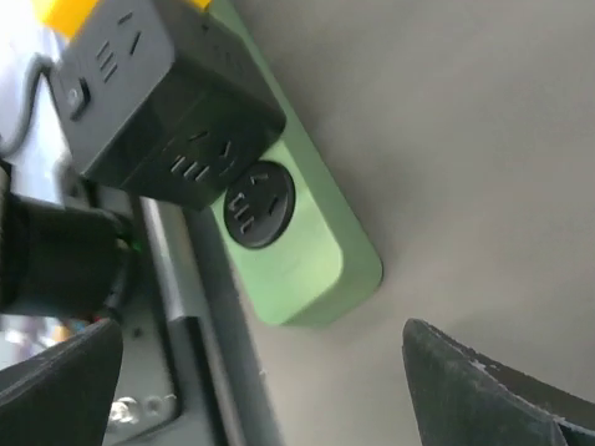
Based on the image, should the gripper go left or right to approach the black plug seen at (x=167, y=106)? Left.
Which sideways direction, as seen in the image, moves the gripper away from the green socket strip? Left.
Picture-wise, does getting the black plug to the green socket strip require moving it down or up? Down.
